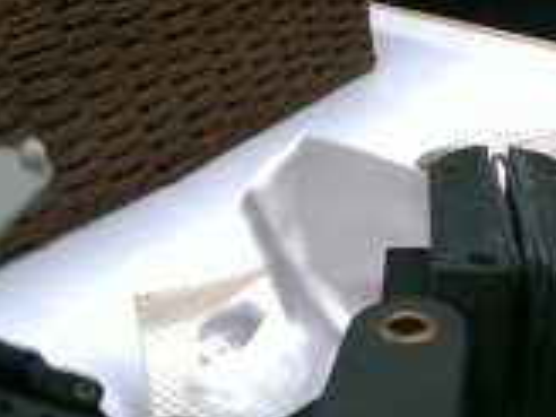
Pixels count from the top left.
Estimate depth: the point at (205, 215).
[A] 44.5 inches [B] 15.5 inches [C] 26.3 inches
-> [B]
Estimate depth: the point at (66, 306).
[A] 9.1 inches [B] 6.0 inches [C] 13.7 inches [D] 4.0 inches
-> [C]
Estimate depth: the point at (415, 42).
[A] 104.9 inches [B] 47.8 inches [C] 21.8 inches
-> [C]
Estimate depth: the point at (466, 211).
[A] 3.6 inches [B] 1.7 inches
-> [A]
